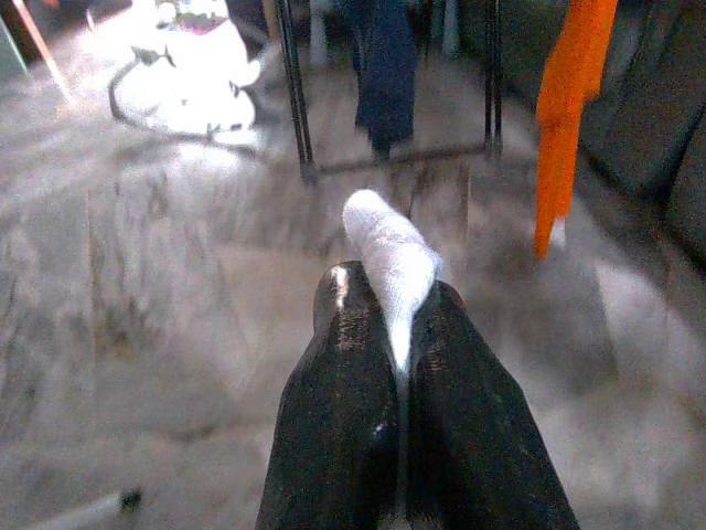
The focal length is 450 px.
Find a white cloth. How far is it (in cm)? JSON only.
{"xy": [387, 255], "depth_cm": 7.5}
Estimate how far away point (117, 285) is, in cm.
104.2
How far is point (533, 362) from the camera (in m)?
0.874
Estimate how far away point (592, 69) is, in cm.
68.8
